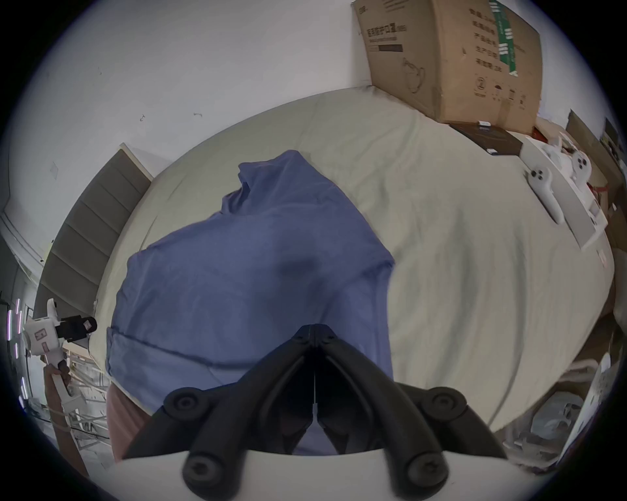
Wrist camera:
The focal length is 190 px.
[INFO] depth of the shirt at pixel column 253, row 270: 25.1 centimetres
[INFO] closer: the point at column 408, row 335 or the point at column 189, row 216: the point at column 408, row 335
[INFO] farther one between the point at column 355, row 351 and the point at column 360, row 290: the point at column 360, row 290
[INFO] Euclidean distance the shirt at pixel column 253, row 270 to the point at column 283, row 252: 5.1 centimetres
